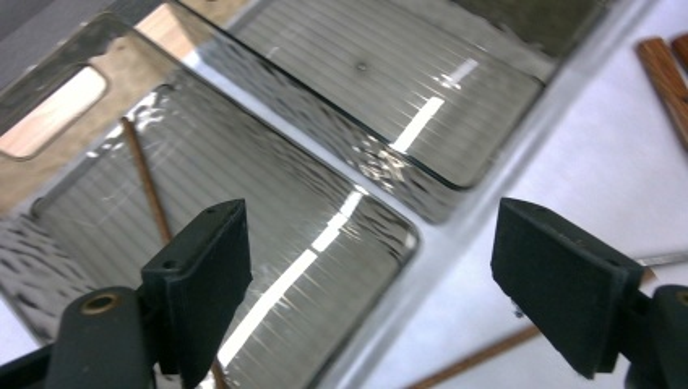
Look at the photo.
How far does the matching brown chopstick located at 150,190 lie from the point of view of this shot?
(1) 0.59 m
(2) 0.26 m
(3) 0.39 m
(2) 0.26 m

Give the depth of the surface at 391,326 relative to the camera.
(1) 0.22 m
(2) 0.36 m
(1) 0.22 m

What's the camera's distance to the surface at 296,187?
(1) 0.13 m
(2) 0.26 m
(2) 0.26 m

